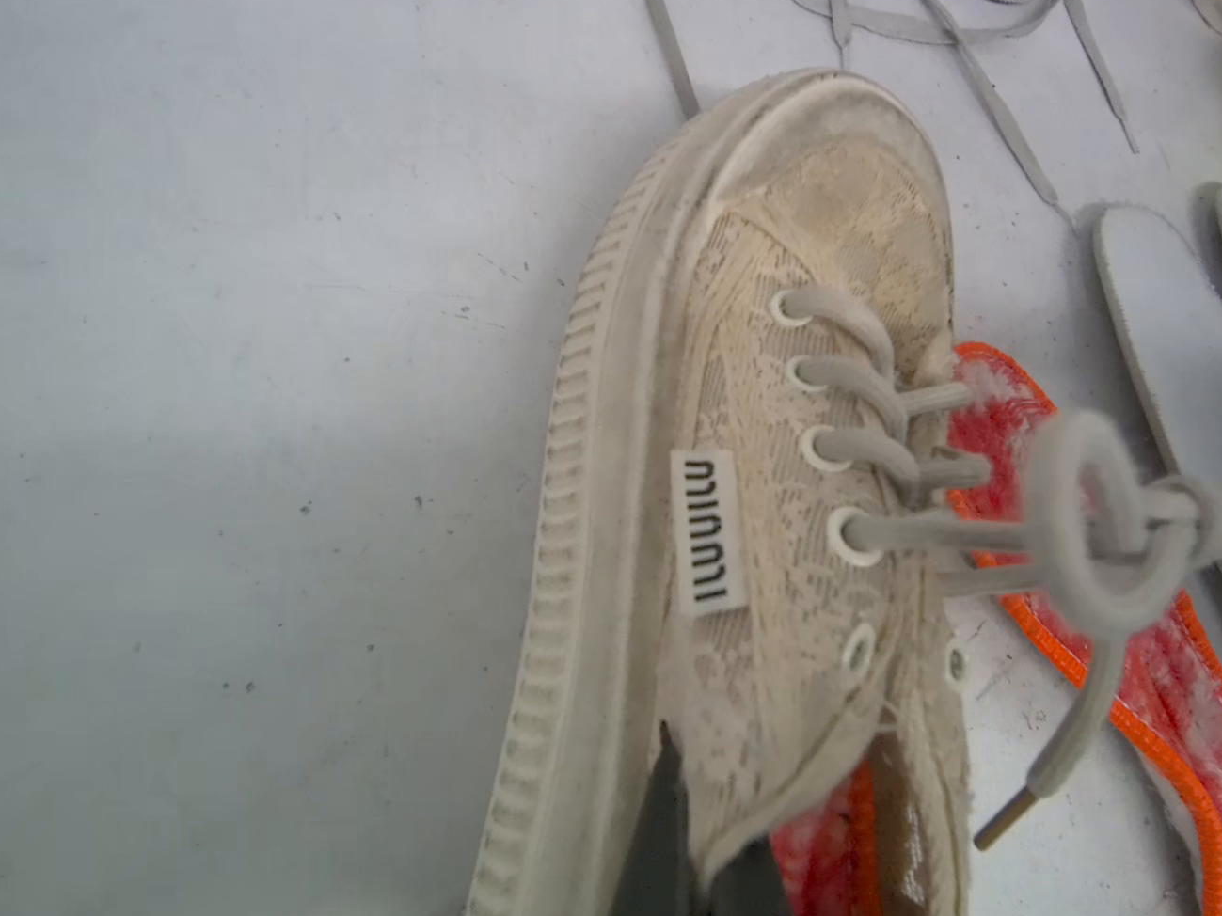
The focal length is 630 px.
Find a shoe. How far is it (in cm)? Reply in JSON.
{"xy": [768, 271], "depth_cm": 12.3}
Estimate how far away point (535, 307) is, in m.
0.174
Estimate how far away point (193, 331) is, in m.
0.143
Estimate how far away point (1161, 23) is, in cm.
34.5
